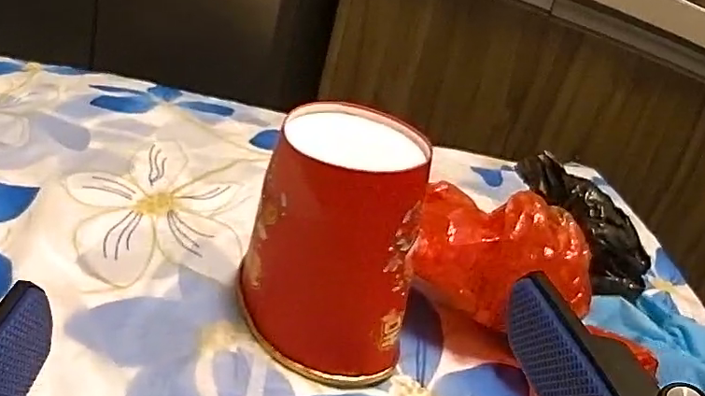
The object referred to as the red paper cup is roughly 101 millimeters long.
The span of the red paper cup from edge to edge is 56 millimeters.
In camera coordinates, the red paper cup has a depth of 183 millimeters.
